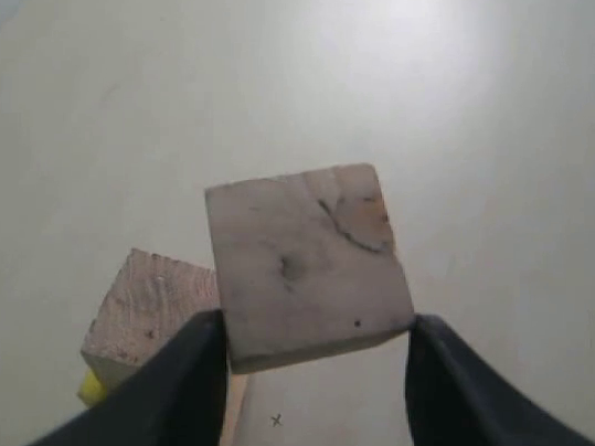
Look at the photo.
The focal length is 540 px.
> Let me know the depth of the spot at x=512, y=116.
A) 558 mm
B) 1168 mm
A
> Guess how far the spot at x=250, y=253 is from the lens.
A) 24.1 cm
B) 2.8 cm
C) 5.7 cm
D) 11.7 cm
D
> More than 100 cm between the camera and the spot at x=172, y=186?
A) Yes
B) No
B
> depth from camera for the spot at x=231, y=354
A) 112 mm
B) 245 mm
A
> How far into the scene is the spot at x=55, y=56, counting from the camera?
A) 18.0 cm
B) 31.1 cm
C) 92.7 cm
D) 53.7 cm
D
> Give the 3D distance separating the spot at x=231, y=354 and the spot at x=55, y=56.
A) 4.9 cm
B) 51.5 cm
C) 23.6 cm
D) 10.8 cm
B
